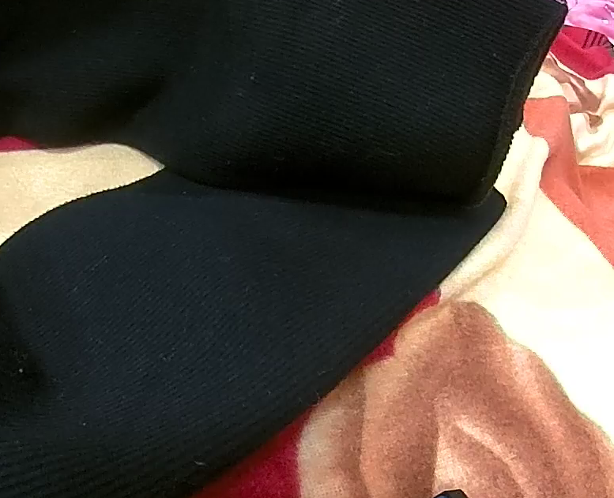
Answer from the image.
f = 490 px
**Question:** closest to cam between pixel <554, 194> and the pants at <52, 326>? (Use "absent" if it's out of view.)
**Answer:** The pants at <52, 326>, I think.

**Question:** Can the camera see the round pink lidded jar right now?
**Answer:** no

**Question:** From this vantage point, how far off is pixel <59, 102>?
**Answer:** Approximately 6.6 in.

